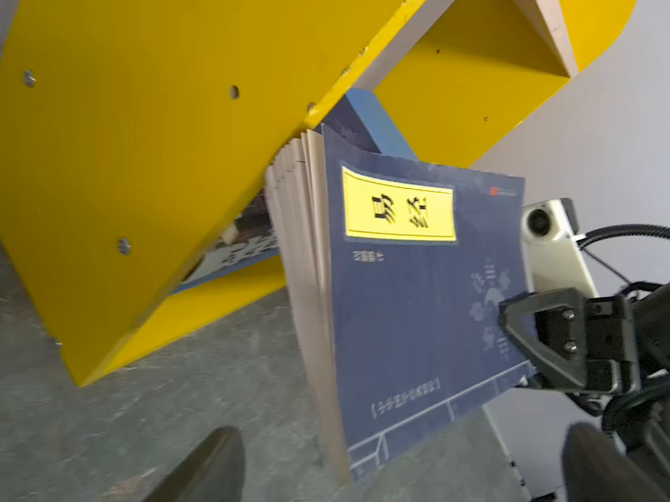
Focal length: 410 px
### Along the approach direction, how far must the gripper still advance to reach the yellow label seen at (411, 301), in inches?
4.2 in forward.

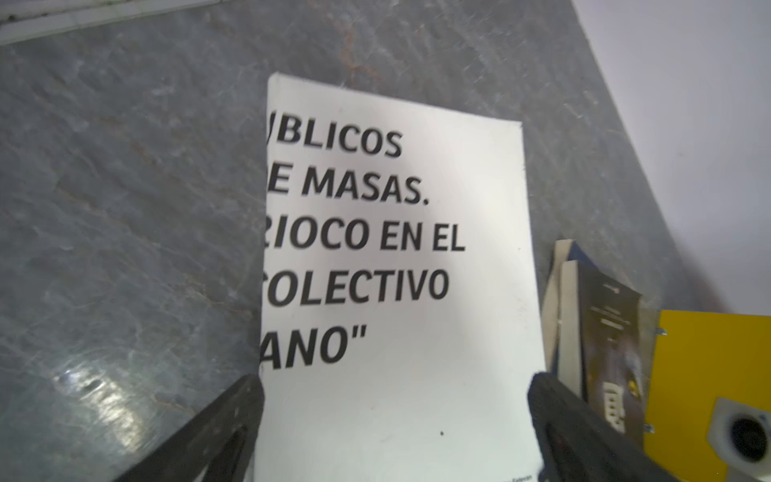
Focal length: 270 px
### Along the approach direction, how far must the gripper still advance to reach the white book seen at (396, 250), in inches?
4.4 in forward.

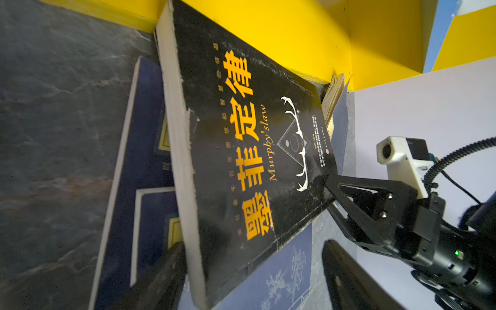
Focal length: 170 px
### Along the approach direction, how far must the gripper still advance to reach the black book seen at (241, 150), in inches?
1.4 in forward.

